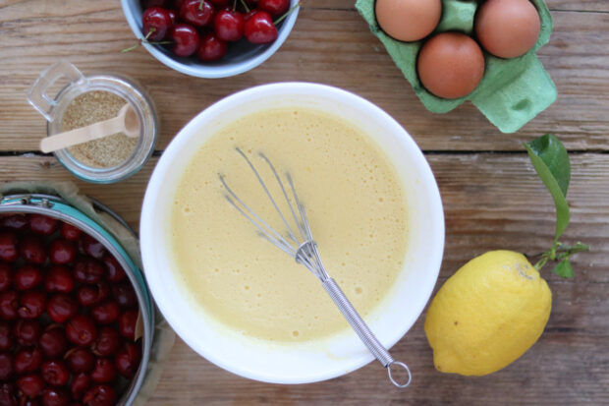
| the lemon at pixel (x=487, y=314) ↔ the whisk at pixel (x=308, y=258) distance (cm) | 12.5 |
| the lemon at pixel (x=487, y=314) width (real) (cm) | 7.1 |
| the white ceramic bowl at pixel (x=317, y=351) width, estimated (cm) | 20.0 |
